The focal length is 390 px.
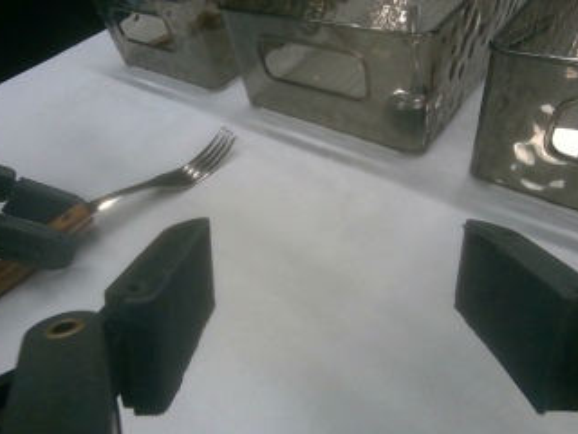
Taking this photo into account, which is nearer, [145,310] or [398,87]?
[145,310]

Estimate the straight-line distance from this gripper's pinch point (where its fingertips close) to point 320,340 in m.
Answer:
0.079

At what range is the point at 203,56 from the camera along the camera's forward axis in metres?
0.320

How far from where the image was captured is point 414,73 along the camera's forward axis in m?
0.201

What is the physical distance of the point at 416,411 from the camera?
0.148m

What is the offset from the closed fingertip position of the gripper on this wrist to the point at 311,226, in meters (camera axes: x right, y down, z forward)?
(0.001, -0.001, 0.108)

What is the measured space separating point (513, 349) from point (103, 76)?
0.435m

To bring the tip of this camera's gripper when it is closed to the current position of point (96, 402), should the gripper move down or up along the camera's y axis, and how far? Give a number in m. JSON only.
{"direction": "down", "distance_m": 0.017}

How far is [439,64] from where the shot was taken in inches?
8.17

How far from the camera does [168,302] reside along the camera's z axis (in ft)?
0.234

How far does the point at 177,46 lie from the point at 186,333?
304mm

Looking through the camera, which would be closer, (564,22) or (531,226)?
(531,226)

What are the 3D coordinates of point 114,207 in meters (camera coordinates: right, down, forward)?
(-0.115, -0.007, 0.262)

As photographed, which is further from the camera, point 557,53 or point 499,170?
point 557,53

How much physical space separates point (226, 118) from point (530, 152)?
0.212 m

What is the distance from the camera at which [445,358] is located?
15.9 cm

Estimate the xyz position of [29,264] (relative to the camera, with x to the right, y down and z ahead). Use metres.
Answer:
(-0.139, 0.026, 0.214)

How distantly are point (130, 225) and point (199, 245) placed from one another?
0.576 feet

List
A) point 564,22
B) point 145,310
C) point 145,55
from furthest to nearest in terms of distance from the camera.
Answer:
point 145,55
point 564,22
point 145,310

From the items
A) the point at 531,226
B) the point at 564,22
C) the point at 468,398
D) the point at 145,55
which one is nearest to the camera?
the point at 468,398

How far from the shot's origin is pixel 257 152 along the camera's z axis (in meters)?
0.274

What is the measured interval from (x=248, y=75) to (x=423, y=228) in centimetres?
17.2

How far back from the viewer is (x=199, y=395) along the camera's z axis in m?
0.168

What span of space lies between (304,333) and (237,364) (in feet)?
0.106

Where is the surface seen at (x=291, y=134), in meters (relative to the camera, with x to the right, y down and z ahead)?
(0.002, -0.059, 0.281)

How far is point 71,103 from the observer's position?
0.373 meters

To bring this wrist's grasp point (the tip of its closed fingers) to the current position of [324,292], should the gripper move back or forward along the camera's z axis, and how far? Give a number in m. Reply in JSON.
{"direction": "forward", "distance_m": 0.078}
